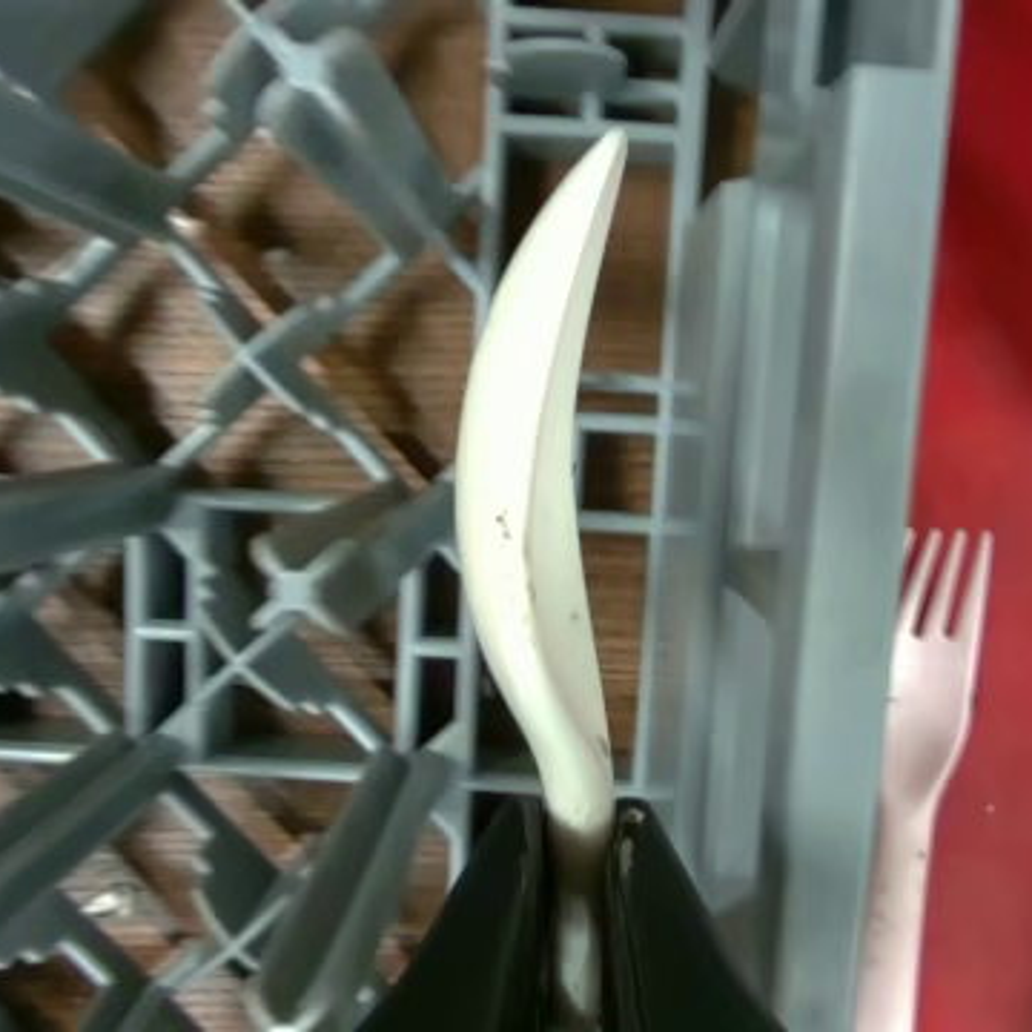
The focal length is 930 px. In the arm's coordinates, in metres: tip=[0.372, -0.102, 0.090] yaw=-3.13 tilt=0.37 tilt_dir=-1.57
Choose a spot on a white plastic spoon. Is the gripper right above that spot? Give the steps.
White plastic spoon: pixel (540, 488)
Going straight down, the gripper lands at: (576, 642)
Offset right in the picture ~ -0.004 m
Offset up in the picture ~ 0.037 m
Picture right, in the arm's axes = (cos(yaw), sin(yaw)) = (cos(-3.13), sin(-3.13)) = (-1.000, -0.012)
Picture up, in the arm's axes = (-sin(yaw), cos(yaw)) = (0.012, -1.000)
Move = offset right * picture right + offset up * picture up = -0.004 * (-1.000, -0.012) + 0.037 * (0.012, -1.000) = (0.004, -0.037) m
Goal = tip + move = (0.372, -0.102) + (0.004, -0.037) = (0.376, -0.139) m
Length of the move = sqrt(0.004**2 + (-0.037)**2) = 0.037 m
Lined up (within 0.02 m)? 0.037 >= 0.02, so no
